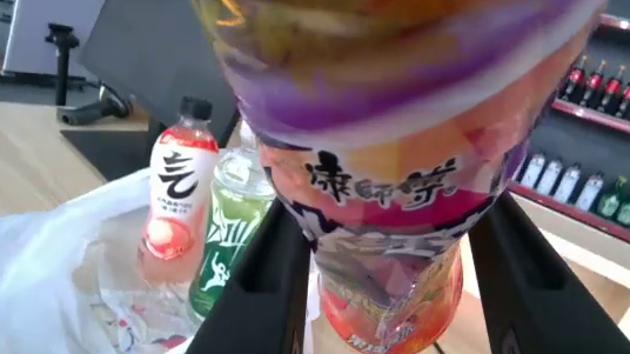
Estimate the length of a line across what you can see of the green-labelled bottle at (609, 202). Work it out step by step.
Physical size ≈ 16.2 cm
Edge pixels: (604, 217), (617, 179)
Apparent size = √((617 − 604)² + (217 − 179)²) = 40 px
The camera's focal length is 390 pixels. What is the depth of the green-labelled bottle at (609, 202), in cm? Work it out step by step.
Distance = focal length × physical size ÷ apparent size = 390 × 16.2 ÷ 40 = 157.9 cm
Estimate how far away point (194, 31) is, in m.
0.610
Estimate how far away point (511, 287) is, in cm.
8.2
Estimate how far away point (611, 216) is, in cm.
146.9
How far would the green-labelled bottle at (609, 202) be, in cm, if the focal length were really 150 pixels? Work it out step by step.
Distance = focal length × physical size ÷ apparent size = 150 × 16.2 ÷ 40 = 60.8 cm
